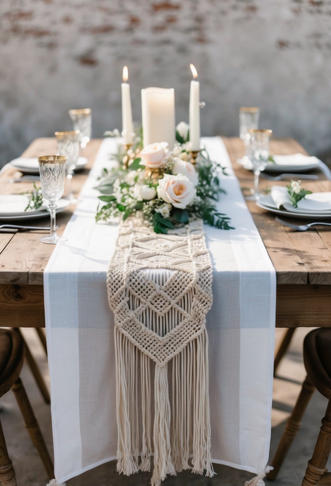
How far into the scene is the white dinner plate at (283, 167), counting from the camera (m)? 2.75
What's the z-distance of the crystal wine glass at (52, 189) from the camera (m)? 1.98
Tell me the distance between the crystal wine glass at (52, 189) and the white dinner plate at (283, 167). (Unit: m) 1.05
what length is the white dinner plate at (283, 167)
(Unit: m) 0.27
